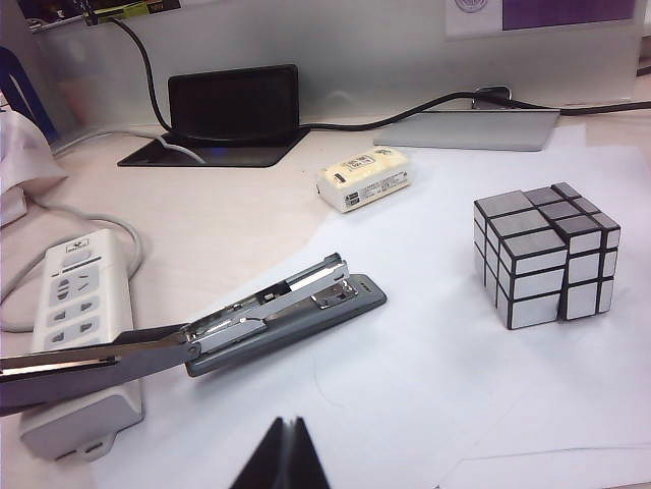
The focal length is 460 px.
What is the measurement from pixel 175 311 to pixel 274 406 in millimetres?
135

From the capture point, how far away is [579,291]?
0.258 meters

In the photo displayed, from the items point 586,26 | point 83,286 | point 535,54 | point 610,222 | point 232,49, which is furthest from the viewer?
point 232,49

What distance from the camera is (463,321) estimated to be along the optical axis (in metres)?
0.289

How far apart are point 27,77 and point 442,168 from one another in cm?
73.7

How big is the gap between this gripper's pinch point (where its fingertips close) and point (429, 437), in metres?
0.158

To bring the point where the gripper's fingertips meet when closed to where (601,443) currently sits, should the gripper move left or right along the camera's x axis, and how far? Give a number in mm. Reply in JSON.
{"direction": "right", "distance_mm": 132}

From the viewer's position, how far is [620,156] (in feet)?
1.355

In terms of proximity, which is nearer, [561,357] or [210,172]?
[561,357]

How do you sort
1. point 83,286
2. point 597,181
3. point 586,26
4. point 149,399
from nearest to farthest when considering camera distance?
point 149,399, point 83,286, point 597,181, point 586,26

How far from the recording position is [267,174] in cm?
53.6

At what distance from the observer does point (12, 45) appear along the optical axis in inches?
29.85

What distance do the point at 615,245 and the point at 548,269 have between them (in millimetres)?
36

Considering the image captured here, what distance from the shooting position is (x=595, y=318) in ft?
0.888

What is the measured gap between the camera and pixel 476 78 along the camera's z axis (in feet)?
1.804

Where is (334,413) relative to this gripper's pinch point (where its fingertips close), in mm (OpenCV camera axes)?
(10, 56, 158)

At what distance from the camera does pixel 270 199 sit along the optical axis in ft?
1.591

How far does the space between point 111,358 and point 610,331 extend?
0.907 ft

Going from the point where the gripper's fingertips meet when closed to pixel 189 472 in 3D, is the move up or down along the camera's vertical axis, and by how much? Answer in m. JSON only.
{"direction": "down", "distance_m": 0.082}

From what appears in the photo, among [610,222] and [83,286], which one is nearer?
[610,222]

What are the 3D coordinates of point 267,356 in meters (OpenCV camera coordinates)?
(-0.041, 0.073, 0.298)

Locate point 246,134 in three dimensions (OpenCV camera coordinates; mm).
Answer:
(-119, -152, 653)

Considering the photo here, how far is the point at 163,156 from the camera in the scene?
65.7 cm

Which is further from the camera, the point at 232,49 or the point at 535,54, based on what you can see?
the point at 232,49

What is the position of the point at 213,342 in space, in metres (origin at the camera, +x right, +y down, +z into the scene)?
(-0.070, 0.059, 0.274)

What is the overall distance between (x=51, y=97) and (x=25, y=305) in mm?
566

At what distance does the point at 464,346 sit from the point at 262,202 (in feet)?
0.907
